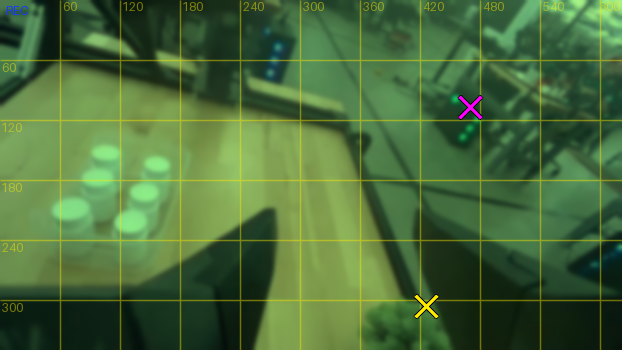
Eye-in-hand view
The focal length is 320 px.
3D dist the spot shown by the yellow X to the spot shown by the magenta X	3624 mm
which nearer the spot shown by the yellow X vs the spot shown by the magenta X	the spot shown by the yellow X
